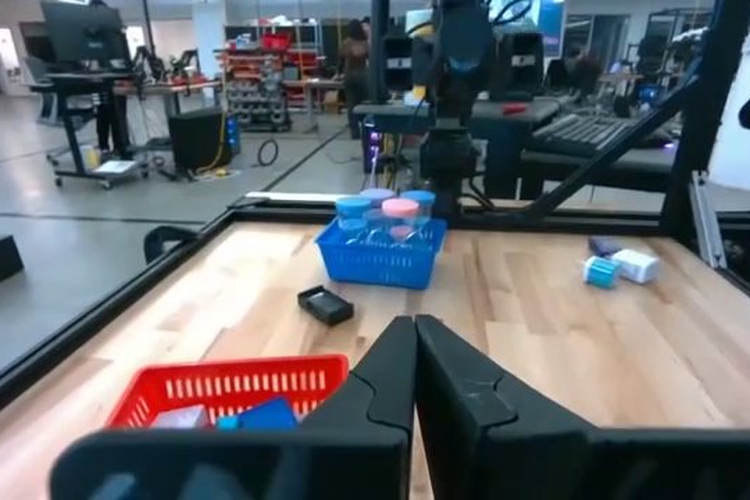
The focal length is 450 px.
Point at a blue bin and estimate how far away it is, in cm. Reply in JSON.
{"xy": [392, 265], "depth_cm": 54.3}
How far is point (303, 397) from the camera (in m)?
0.339
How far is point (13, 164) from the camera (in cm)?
457.3
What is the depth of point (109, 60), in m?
3.729
